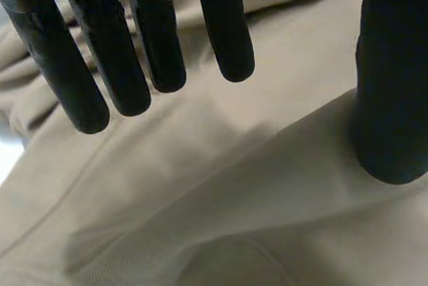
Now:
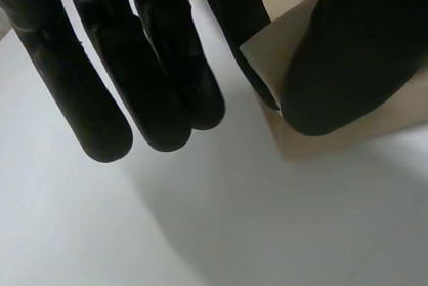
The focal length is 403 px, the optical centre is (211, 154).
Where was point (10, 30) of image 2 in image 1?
out of view
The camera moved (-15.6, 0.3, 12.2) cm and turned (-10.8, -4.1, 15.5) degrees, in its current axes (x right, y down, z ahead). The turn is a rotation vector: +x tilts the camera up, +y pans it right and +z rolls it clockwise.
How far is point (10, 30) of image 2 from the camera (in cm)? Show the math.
Same point in image 1: out of view, so can't triangulate
Depth by eye ≈ 52.5 cm
